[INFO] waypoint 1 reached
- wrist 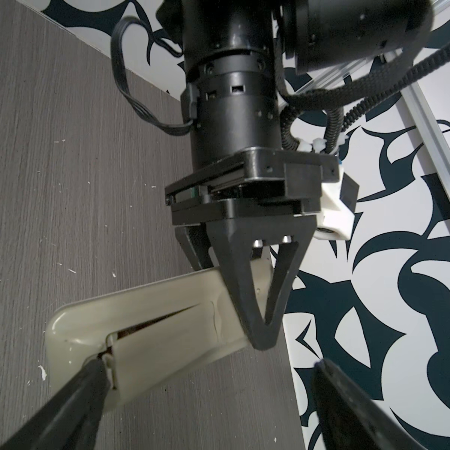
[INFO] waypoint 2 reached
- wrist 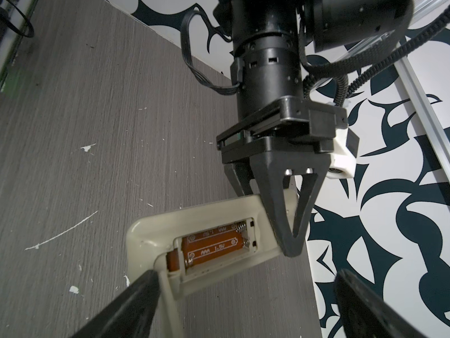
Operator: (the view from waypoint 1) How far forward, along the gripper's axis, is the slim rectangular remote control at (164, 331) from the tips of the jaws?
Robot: ~2.9cm.
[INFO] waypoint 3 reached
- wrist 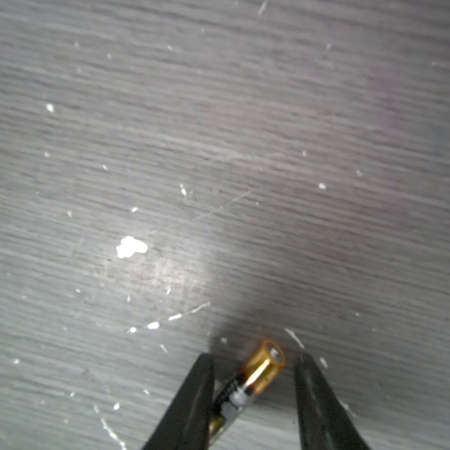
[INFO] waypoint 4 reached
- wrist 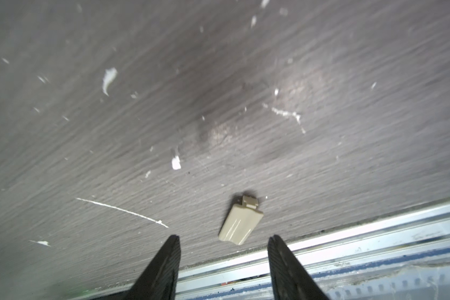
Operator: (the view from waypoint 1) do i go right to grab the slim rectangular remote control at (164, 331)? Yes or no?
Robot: No.
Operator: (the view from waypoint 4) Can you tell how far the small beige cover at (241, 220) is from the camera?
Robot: ~14.2cm.
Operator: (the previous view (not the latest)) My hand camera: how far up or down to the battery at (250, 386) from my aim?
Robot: Down 0.1cm.
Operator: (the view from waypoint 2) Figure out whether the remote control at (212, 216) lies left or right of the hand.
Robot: Left.
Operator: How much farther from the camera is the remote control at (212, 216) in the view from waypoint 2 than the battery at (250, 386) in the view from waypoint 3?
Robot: 3.5cm.
